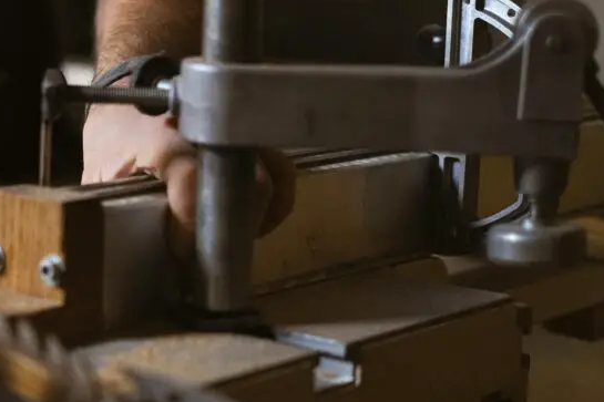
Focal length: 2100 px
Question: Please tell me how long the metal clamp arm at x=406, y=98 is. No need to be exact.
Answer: About 22 centimetres

